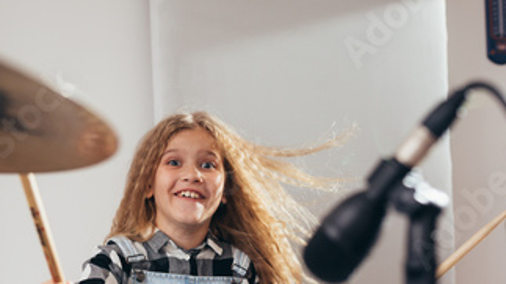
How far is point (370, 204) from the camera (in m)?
0.578
